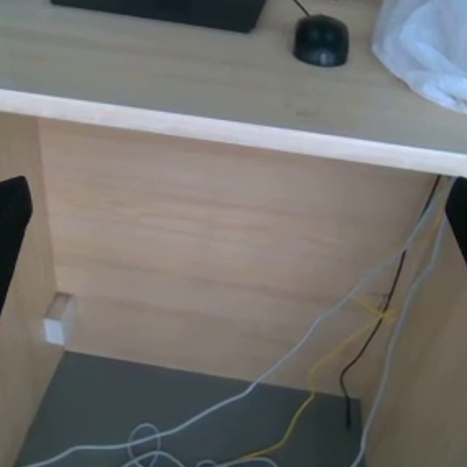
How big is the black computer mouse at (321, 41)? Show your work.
Physical size ≈ 4.9 cm
Endpoints: (295, 41), (347, 41)
Size in pixels = 347 − 295 = 52 px
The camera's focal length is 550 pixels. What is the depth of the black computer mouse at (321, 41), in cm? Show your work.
Depth = focal length × physical size ÷ size in pixels = 550 × 4.9 ÷ 52 = 51.8 cm
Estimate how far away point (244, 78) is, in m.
0.469
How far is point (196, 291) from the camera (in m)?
1.198
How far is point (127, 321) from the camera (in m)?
1.288
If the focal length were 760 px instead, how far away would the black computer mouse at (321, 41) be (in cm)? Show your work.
Depth = focal length × physical size ÷ size in pixels = 760 × 4.9 ÷ 52 = 71.6 cm
